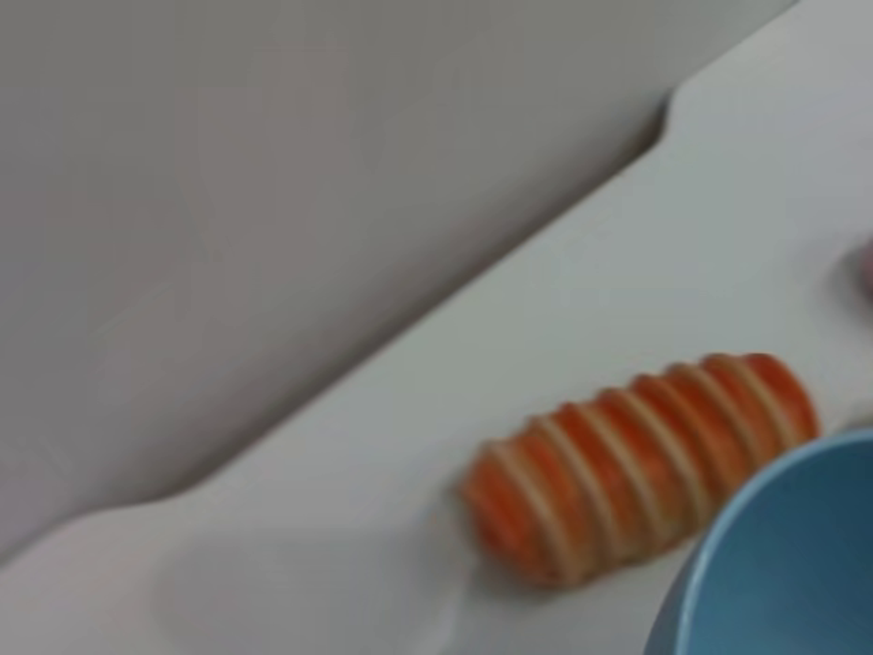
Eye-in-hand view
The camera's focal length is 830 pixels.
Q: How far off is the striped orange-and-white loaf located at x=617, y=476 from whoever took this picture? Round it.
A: 30 cm
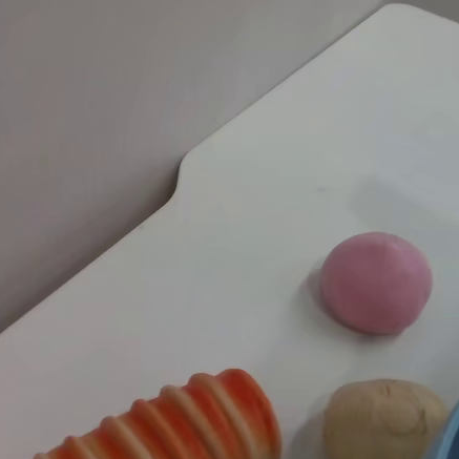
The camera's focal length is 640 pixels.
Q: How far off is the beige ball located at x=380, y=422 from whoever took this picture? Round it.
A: 30 cm
